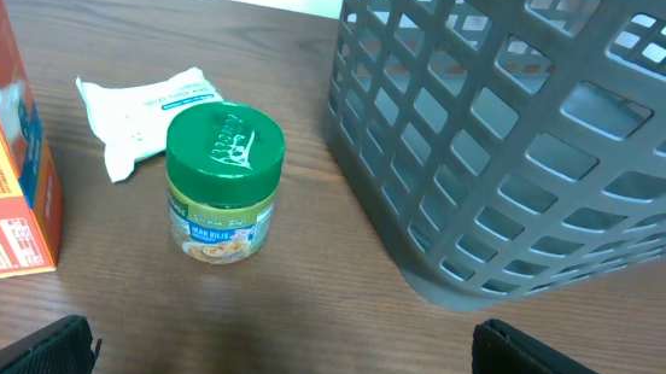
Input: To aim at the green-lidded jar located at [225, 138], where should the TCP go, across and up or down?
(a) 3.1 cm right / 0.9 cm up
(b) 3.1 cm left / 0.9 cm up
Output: b
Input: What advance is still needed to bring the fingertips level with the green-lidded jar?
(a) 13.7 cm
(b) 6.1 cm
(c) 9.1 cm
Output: a
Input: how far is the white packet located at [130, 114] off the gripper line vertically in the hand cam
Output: 0.3 cm up
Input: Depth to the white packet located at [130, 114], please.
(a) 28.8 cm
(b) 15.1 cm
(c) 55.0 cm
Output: a
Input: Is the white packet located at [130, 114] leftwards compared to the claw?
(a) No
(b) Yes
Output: b
